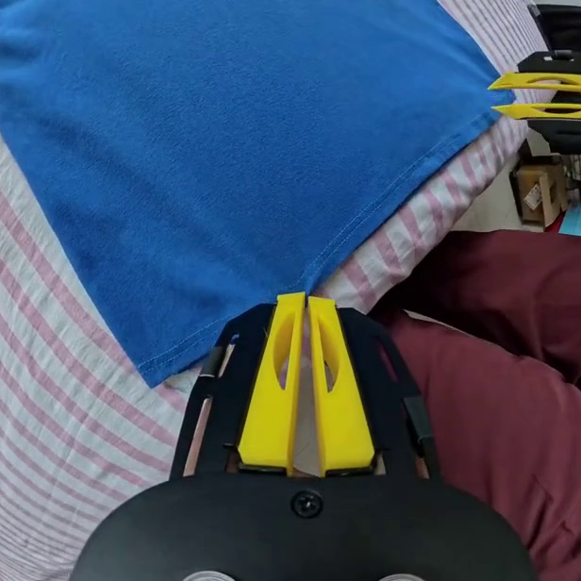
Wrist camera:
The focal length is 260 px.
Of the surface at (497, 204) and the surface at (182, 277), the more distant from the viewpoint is the surface at (497, 204).
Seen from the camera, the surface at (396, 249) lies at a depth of 22.9 cm.
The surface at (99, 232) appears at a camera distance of 15.5 cm.
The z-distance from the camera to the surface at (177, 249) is 17.3 cm.
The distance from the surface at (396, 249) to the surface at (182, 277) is 18.2 cm.
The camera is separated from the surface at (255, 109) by 16.5 cm.
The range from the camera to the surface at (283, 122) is 17.3 cm.
